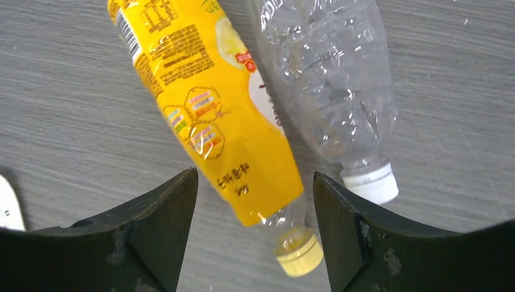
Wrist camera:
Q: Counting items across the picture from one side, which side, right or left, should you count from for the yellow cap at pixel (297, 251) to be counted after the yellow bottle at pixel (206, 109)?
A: left
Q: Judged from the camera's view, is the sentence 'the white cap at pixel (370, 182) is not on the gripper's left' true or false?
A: true
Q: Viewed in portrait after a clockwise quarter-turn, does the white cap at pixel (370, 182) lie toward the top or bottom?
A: bottom
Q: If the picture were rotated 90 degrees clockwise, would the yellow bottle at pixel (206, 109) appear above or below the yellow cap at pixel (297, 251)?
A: above
